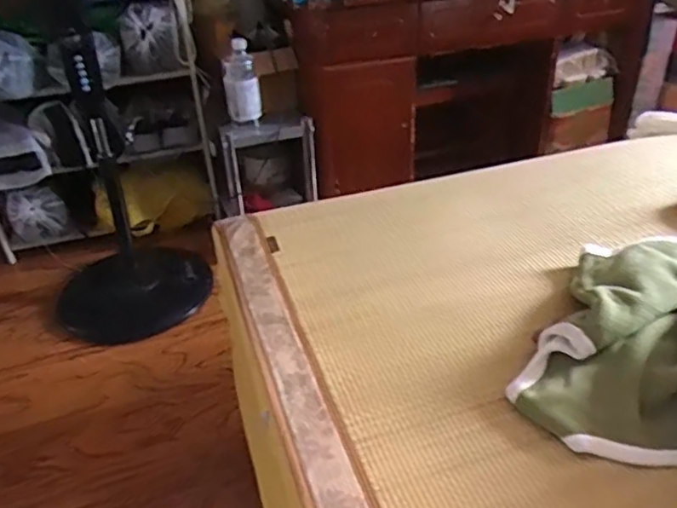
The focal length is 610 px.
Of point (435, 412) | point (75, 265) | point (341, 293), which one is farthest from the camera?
point (75, 265)

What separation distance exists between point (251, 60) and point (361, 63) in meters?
0.273

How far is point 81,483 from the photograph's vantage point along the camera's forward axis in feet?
3.548

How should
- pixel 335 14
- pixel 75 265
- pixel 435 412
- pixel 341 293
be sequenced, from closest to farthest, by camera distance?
pixel 435 412
pixel 341 293
pixel 335 14
pixel 75 265

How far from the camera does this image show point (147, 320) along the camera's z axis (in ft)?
4.804

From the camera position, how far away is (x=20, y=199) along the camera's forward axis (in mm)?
1523

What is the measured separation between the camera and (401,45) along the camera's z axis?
1516 millimetres

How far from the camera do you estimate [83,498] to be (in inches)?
41.72

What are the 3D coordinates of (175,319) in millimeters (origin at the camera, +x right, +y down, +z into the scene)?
(-404, 162, 1504)

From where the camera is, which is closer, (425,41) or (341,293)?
(341,293)

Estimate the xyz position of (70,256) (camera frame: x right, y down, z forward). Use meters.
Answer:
(-0.717, 0.008, 1.619)

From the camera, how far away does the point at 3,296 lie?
59.65 inches

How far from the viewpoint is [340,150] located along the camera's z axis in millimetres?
1587

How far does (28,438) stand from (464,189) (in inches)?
36.73

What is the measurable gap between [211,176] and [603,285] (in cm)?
120.4

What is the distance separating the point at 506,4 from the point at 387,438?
51.12 inches

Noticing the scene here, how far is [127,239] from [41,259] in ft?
0.779

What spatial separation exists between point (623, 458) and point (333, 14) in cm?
115.7

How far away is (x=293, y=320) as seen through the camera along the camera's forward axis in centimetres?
71.3

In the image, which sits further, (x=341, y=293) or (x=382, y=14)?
(x=382, y=14)

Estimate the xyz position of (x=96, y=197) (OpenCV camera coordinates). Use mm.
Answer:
(-637, -149, 1594)

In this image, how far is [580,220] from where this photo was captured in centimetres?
86.5
